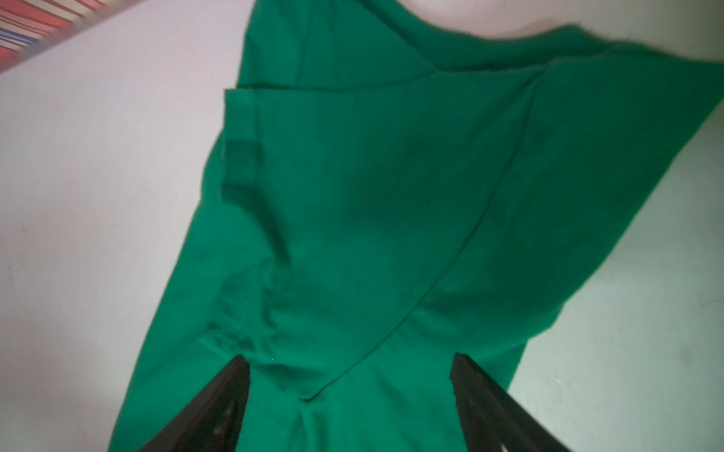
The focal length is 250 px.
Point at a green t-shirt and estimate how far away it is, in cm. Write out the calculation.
Position in the image: (372, 196)
Edge pixels: (202, 186), (563, 306)
Size in pixels = √((563 − 202)² + (306 − 186)²) = 380 px
True size ≈ 22.9 cm
Distance = focal length × true size / size in pixels = 250 × 22.9 / 380 = 15.1 cm
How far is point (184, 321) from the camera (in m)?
0.19
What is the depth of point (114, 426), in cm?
21.4
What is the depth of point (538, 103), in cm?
12.7
